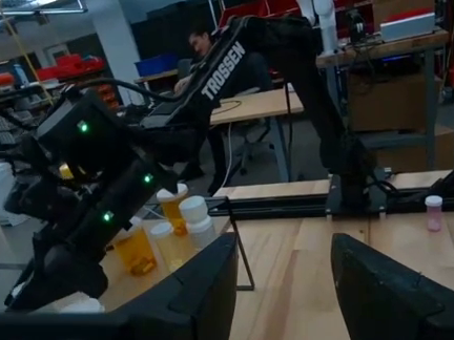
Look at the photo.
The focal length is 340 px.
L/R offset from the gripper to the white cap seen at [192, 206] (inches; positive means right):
-3.8
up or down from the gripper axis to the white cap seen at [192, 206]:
down
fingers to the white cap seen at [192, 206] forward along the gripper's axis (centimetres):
30.8
